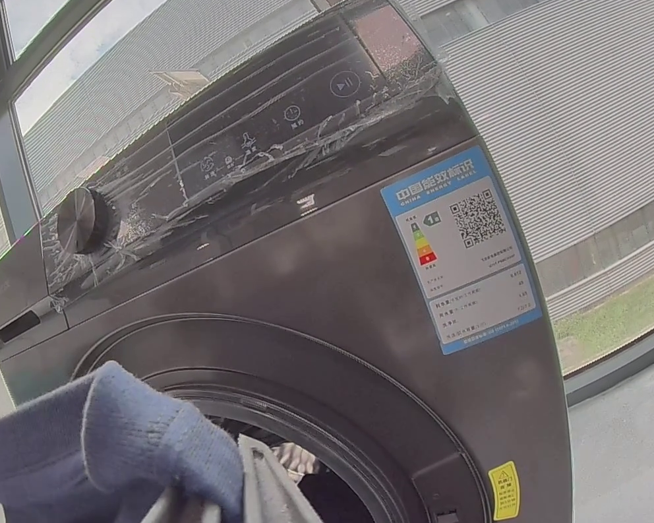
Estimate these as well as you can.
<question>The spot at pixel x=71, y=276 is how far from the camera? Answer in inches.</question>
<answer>9.8 in</answer>
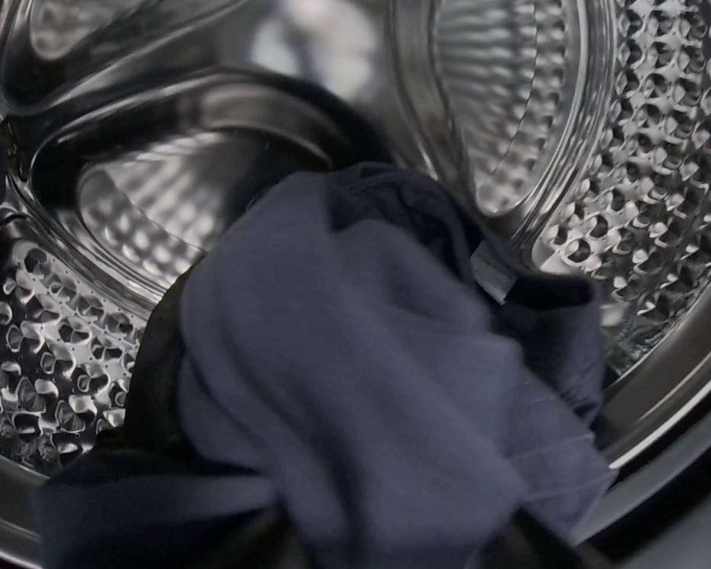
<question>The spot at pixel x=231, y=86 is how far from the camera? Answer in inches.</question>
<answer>6.4 in</answer>
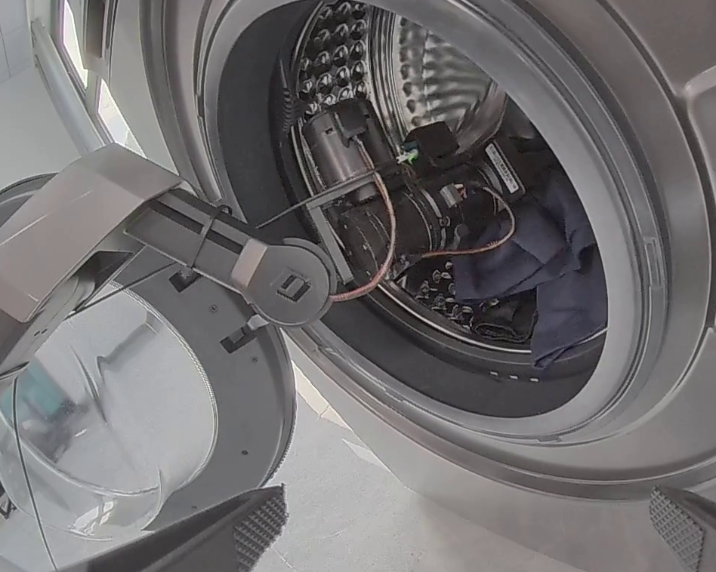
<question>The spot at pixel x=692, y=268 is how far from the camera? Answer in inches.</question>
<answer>3.8 in</answer>
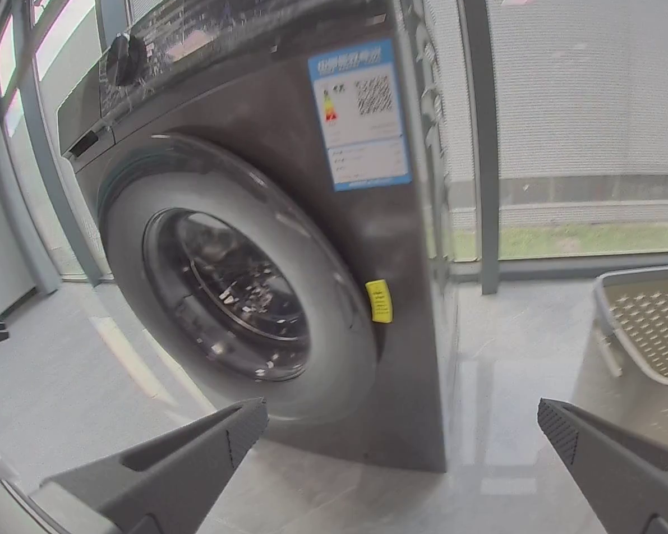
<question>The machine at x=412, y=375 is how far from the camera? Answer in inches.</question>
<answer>13.4 in</answer>
